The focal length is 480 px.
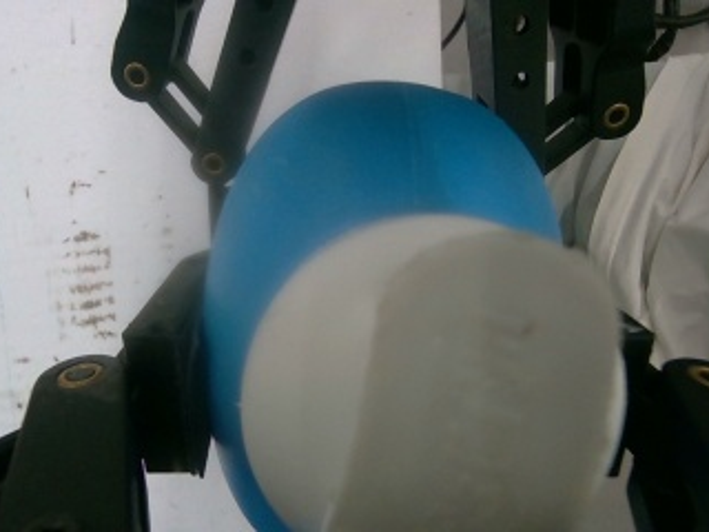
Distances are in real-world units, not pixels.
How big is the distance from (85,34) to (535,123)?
0.311 metres

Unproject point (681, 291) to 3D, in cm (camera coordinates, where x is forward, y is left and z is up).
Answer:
(39.4, -25.4, -2.0)

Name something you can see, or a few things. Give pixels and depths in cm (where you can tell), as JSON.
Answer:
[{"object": "white cap", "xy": [435, 375]}, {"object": "bottle", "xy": [368, 189], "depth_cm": 6.5}]

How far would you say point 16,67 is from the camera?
0.293m

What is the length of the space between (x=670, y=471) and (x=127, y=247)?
0.309 metres

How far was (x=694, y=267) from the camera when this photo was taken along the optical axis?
0.382 m

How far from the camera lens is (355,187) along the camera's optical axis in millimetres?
66

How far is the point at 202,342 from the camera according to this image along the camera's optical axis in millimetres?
78

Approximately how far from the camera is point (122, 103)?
0.300 meters

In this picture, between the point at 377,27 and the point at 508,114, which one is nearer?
the point at 508,114

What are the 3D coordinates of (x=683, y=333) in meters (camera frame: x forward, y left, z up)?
(0.399, -0.259, -0.053)

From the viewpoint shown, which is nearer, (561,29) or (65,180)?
(561,29)

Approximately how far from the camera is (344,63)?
312mm

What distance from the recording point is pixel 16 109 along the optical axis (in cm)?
29.4

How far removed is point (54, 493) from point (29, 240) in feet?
1.026

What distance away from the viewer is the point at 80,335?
0.307 m

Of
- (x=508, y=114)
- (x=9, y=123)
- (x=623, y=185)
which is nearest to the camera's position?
(x=508, y=114)
